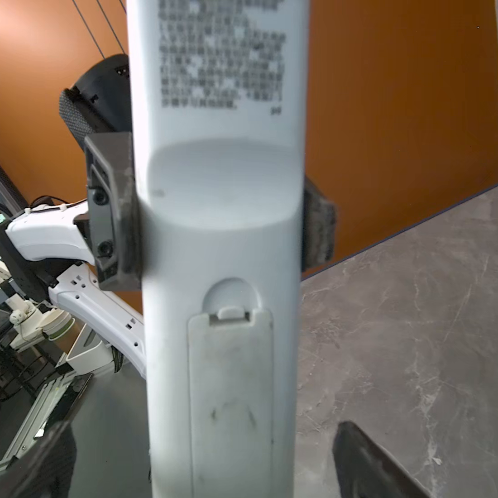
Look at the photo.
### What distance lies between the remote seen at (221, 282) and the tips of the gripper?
Around 47 millimetres

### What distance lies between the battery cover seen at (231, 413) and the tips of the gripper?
Around 13 millimetres

